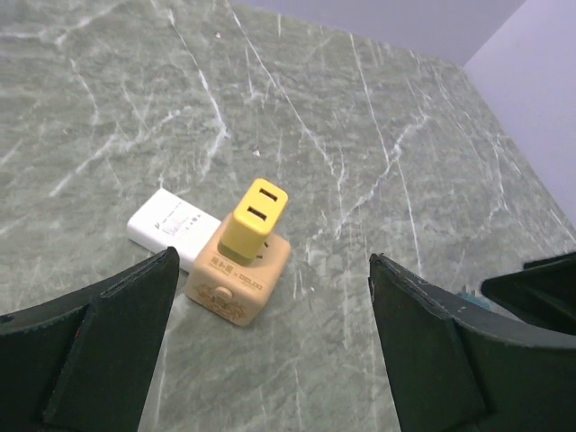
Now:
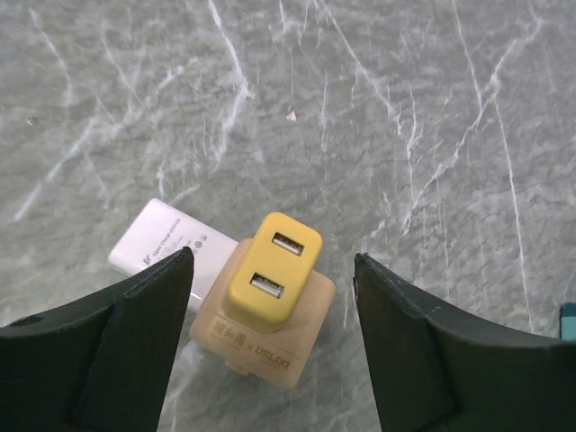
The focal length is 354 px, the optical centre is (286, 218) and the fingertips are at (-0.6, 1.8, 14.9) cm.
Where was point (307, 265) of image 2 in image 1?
[279, 209]
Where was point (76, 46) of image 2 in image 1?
[103, 87]
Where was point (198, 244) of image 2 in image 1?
[194, 219]
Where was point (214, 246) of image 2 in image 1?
[205, 222]
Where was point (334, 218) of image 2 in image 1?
[286, 223]
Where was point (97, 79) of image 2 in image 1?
[117, 110]
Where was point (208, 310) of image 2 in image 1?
[207, 250]
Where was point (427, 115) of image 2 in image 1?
[351, 164]
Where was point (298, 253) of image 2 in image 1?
[274, 201]
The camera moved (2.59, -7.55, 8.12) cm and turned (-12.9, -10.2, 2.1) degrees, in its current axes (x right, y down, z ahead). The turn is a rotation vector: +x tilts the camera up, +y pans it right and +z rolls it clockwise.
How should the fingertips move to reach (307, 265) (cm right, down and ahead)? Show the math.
In image 1: (279, 209)
Lens distortion: small
Corrected for the turn = (279, 209) rotated by (12.9, 10.2, -2.1) degrees = (342, 126)
Parallax in y = 126 - 265 = -139 px
Pixels from centre = 126 - 218 = -92 px
Depth = (focal length * move down - pixels from centre * move ahead) / parallax = (354 * (-7.55) - (-92) * 8.12) / (-139) = (-2672.7 - (-747.04)) / (-139) = -1925.66 / (-139) = 13.9 cm
Right of the camera = (x - centre x) * depth / focal length = (307 - 286) * 13.9 / 354 = 0.8 cm
Down from the camera = (y - centre y) * depth / focal length = (265 - 218) * 13.9 / 354 = 1.8 cm
From the fingertips = (right, down, depth) - fingertips = (0.8, 1.8, 13.9) - (-0.6, 1.8, 14.9) = (1.4, 0.0, -1.0) cm
Between the fingers? yes
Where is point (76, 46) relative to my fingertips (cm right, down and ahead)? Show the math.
In image 1: (103, 87)
Lens distortion: small
Corrected for the turn = (103, 87) rotated by (12.9, 10.2, -2.1) degrees = (156, 8)
Parallax in x = 156 - 76 = 80 px
Pixels from centre = 156 - 286 = -130 px
Depth = (focal length * move right - pixels from centre * move ahead) / parallax = (354 * 2.59 - (-130) * 8.12) / 80 = (916.86 - (-1055.6)) / 80 = 1972.46 / 80 = 24.7 cm
Right of the camera ~ -14.8 cm
Down from the camera ~ -12.2 cm
From the fingertips = (right, down, depth) - fingertips = (-14.8, -12.2, 24.7) - (-0.6, 1.8, 14.9) = (-14.2, -14.0, 9.8) cm
Between the fingers? no
